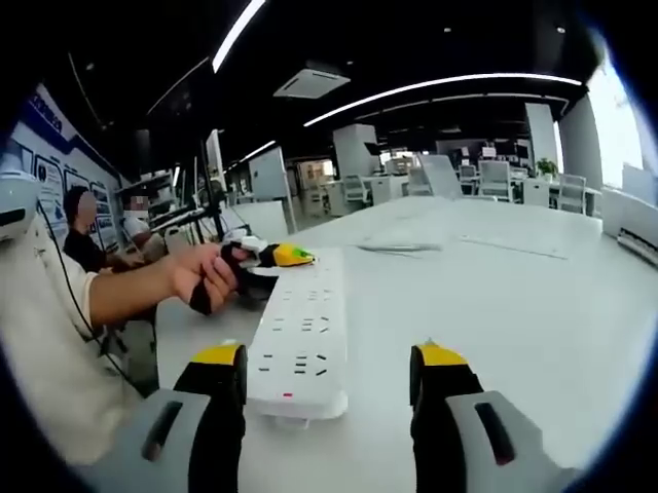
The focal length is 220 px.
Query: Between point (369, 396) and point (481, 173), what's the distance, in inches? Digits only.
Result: 121.2
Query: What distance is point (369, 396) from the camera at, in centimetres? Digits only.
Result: 14.4
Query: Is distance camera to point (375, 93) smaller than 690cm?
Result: Yep.
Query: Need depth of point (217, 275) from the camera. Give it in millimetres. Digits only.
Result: 280
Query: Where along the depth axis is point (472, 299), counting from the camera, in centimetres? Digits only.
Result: 23.1
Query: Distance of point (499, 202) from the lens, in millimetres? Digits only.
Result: 745
